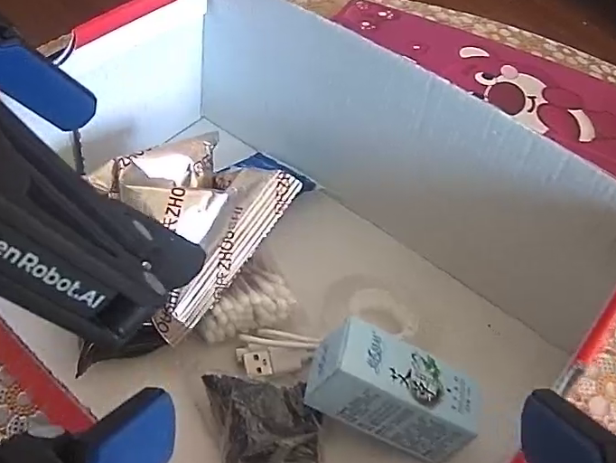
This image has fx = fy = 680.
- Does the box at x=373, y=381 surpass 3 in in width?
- nope
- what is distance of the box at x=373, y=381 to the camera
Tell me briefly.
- 10.1 in from the camera.
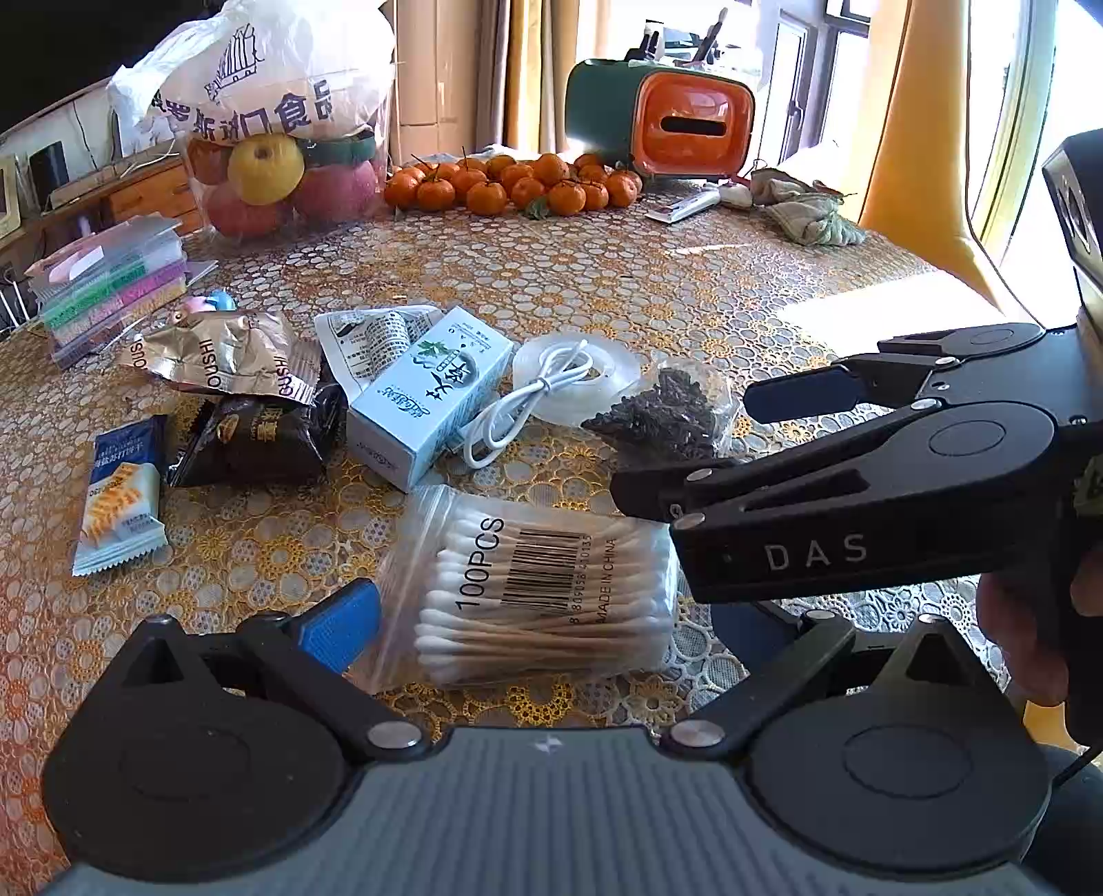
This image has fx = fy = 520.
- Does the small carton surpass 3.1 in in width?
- nope
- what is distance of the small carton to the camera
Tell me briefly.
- 7.1 in from the camera.
